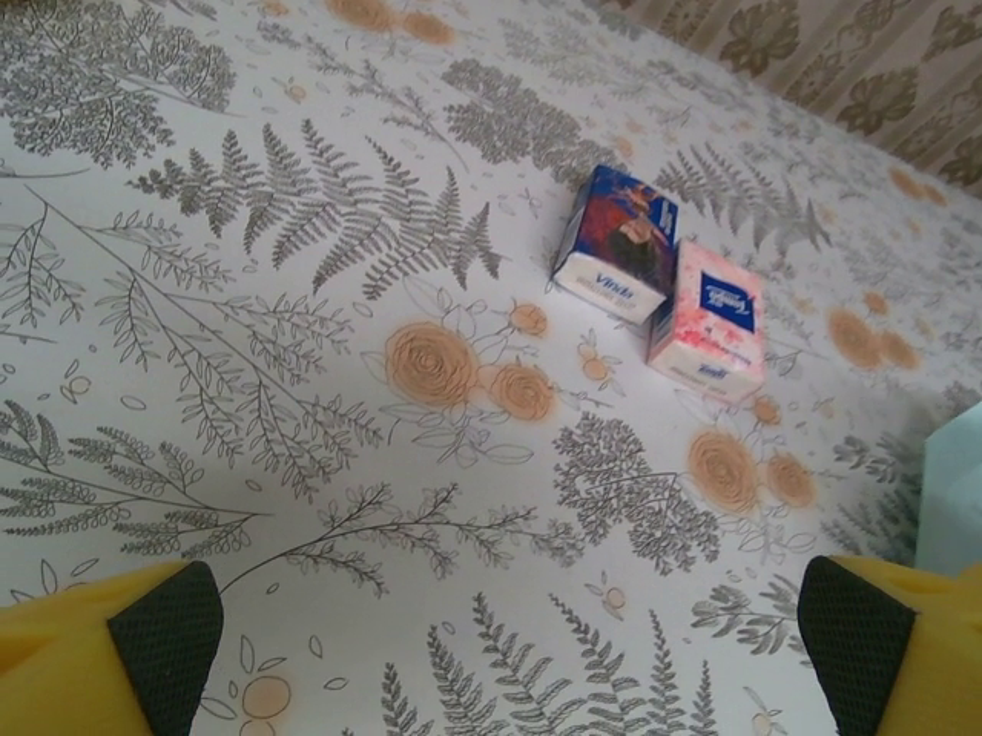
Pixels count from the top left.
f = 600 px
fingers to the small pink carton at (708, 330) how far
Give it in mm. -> That's about 220 mm.
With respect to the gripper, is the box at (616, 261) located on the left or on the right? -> From what I can see, right.
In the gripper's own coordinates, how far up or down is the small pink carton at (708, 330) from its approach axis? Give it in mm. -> It's 35 mm down in the gripper's frame.
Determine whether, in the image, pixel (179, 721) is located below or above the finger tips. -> In the image, pixel (179, 721) is below the finger tips.
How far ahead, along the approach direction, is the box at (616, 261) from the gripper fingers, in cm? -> It's 20.6 cm.
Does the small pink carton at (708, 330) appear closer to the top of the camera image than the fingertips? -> Yes.
